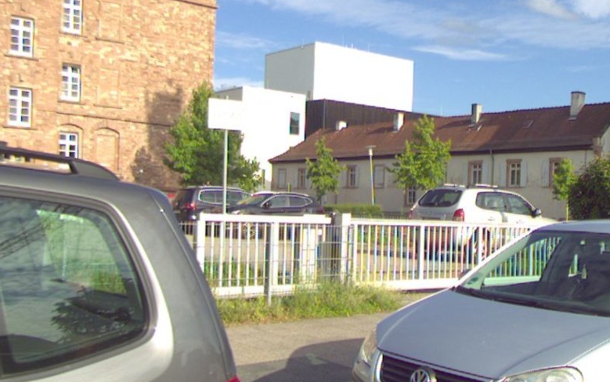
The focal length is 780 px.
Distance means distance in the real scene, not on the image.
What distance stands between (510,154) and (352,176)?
58.5 ft

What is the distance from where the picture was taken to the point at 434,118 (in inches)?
2600

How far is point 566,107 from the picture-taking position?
182 feet

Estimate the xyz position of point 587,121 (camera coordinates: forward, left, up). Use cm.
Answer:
(5258, -1911, 443)

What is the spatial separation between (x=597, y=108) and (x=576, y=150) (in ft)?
13.1

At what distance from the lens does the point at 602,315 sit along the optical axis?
4126 millimetres

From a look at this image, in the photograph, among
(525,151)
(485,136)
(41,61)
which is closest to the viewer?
(41,61)

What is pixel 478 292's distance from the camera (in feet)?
15.6

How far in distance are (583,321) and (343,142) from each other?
2720 inches

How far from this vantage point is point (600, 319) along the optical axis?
4.09 m

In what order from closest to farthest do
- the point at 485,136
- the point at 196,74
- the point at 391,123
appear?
1. the point at 196,74
2. the point at 485,136
3. the point at 391,123

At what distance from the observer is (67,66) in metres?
45.7

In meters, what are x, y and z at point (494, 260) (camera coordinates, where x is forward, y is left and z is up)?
(5.34, -1.31, -0.47)

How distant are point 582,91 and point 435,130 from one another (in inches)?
526

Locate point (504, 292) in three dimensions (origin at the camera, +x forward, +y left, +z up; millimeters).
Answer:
(4739, -1230, -604)

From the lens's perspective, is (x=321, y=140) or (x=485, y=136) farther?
(x=321, y=140)

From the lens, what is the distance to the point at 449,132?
2464 inches

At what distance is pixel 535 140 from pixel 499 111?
281 inches

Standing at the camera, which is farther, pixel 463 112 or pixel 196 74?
pixel 463 112

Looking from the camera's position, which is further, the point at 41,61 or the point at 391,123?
the point at 391,123

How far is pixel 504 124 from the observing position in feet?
193

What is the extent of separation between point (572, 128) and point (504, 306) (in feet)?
170

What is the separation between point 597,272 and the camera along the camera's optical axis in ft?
18.6
